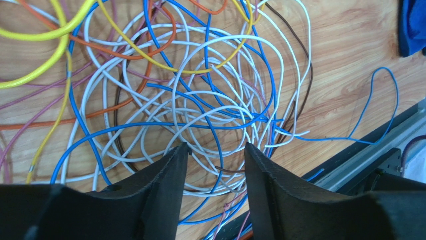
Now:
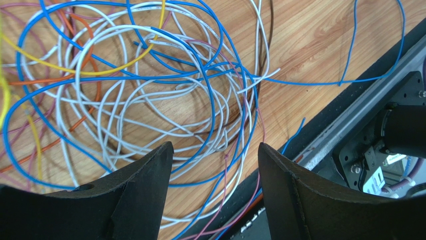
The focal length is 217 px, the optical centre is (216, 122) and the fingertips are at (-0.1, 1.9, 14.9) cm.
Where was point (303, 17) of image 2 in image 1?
[338, 73]
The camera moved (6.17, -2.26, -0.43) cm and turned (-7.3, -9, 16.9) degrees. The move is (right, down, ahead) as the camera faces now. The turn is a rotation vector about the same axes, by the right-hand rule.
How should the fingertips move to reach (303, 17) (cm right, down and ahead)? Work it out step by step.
In image 1: (338, 73)
Lens distortion: small
Without the rotation = (338, 73) rotated by (7.3, 9, -16.9) degrees = (367, -9)
Shift in x = 367 - 303 = 64 px
Pixels from centre = 367 - 216 = 151 px
Depth = (focal length × move right - pixels from centre × move ahead) / shift = (217 × 6.17 - 151 × (-0.43)) / 64 = (1338.89 - (-64.93)) / 64 = 1403.82 / 64 = 21.9 cm
Right of the camera ≈ 8.9 cm
Down from the camera ≈ -10.7 cm
From the fingertips = (right, down, depth) - fingertips = (8.9, -10.7, 21.9) - (-0.1, 1.9, 14.9) = (9.0, -12.6, 7.0) cm
If I closed now, would that point be between the fingertips? no
